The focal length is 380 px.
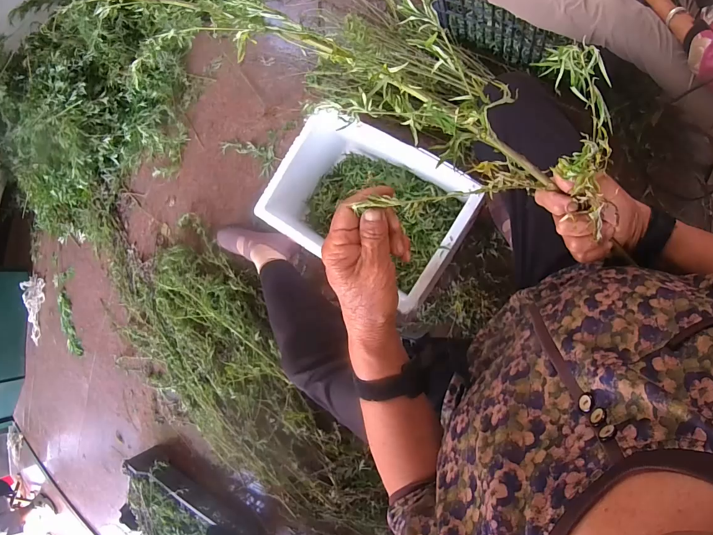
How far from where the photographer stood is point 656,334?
18.9 cm

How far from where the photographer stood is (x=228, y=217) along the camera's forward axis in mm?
1082

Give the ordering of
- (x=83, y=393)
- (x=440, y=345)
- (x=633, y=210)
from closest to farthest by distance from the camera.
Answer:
(x=633, y=210), (x=440, y=345), (x=83, y=393)

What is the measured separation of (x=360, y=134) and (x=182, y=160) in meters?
0.63

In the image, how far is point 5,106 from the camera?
1.05 metres

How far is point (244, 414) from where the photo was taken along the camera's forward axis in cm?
88.4

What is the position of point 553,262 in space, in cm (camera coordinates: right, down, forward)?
(27.4, -1.0, 48.1)

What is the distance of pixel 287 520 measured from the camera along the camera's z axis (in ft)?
3.21

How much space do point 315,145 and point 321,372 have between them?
20.17 inches

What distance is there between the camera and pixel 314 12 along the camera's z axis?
97.5 centimetres

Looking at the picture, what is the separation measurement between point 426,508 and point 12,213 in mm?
2544

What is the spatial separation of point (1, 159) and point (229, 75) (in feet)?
4.83

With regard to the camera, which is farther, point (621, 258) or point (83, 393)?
point (83, 393)

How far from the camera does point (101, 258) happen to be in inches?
49.86

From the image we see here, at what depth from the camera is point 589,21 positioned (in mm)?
473

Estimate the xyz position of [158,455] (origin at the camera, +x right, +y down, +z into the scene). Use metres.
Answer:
(-0.695, 0.653, 1.090)

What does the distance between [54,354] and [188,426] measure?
0.93 meters

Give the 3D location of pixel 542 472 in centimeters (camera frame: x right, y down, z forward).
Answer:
(11.6, 12.2, 18.8)

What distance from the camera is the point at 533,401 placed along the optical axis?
0.802ft

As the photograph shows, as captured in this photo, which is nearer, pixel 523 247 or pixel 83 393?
pixel 523 247

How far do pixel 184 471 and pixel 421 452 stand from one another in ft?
3.65

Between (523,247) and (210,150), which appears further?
(210,150)

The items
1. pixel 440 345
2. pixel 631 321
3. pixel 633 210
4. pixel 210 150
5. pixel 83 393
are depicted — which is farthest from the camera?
pixel 83 393
